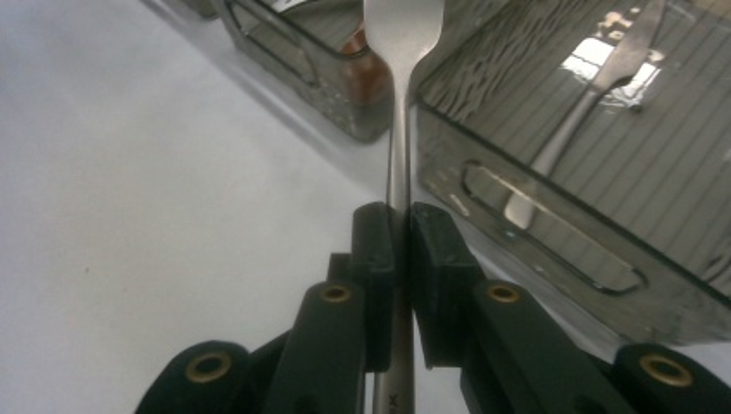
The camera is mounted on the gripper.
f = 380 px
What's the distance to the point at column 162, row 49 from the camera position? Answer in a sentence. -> From the viewpoint of this photo, the point at column 162, row 49 is 30.2 cm away.
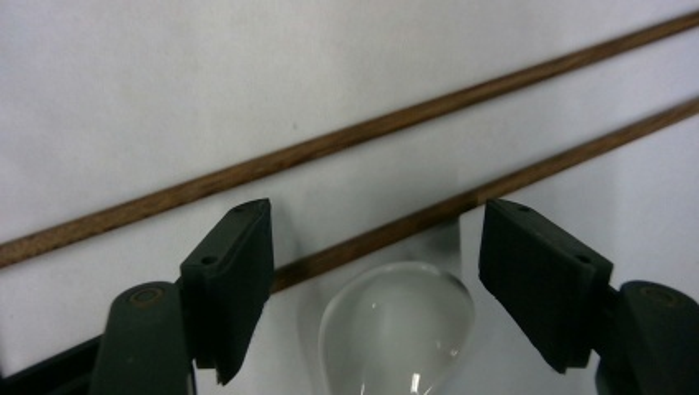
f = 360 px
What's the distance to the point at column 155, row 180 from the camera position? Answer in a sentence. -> From the viewpoint of this photo, the point at column 155, row 180 is 10.5 cm away.
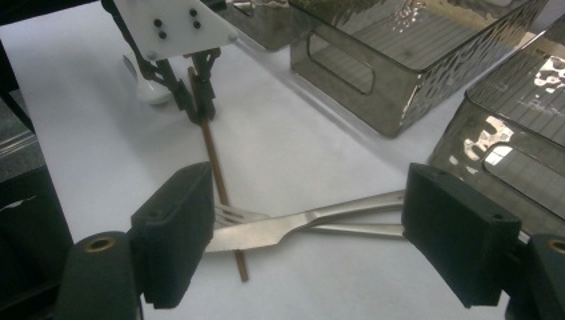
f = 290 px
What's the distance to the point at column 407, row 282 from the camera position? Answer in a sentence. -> From the viewpoint of this photo, the point at column 407, row 282 is 19.6 cm away.
